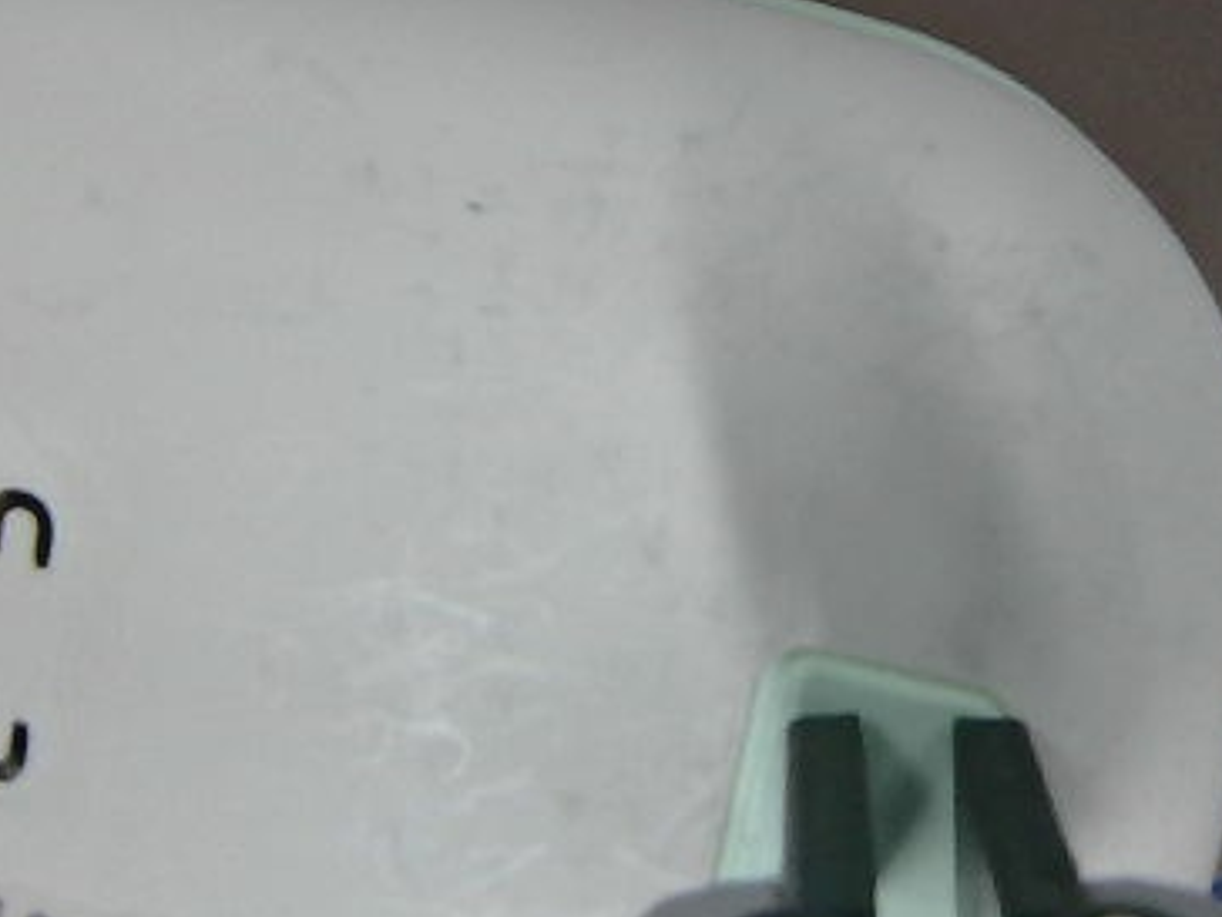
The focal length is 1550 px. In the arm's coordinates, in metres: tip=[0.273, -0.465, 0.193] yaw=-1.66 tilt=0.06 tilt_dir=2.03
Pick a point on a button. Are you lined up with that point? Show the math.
Button: at (790, 707)
Spot straight below the gripper: (906, 808)
Error right in the picture ~ -0.013 m
Error up in the picture ~ 0.010 m
Picture right, in the arm's axes = (cos(yaw), sin(yaw)) = (cos(-1.66), sin(-1.66)) = (-0.089, -0.996)
Picture up, in the arm's axes = (-sin(yaw), cos(yaw)) = (0.996, -0.089)
Move = error right * picture right + error up * picture up = -0.013 * (-0.089, -0.996) + 0.010 * (0.996, -0.089) = (0.011, 0.012) m
Goal = tip + move = (0.273, -0.465) + (0.011, 0.012) = (0.284, -0.453) m
Distance to move = sqrt(0.011**2 + 0.012**2) = 0.016 m
Lined up (within 0.02 m)? 0.016 < 0.02, so yes
